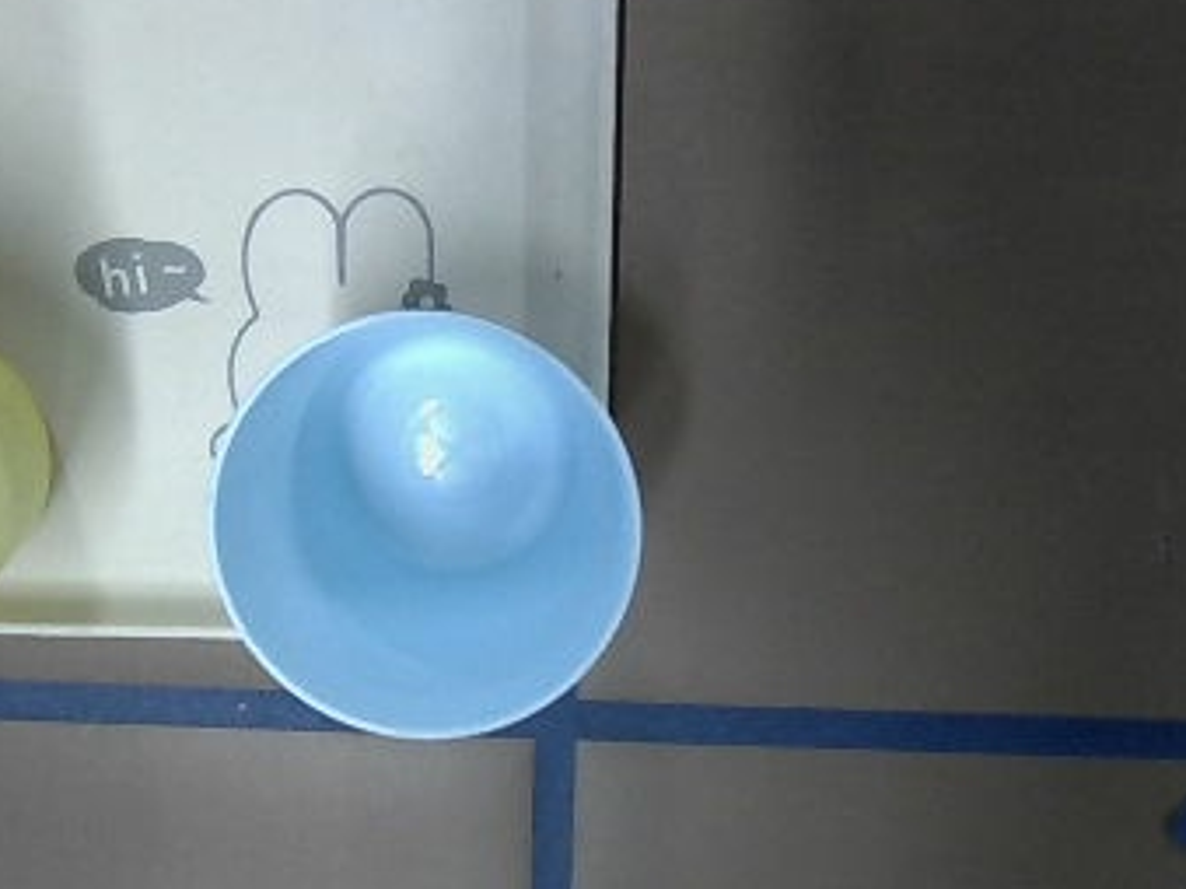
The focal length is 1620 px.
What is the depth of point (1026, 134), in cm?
35.0
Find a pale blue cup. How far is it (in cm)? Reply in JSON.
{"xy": [421, 519], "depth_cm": 37.0}
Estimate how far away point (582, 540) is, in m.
0.330
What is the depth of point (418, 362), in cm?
35.9
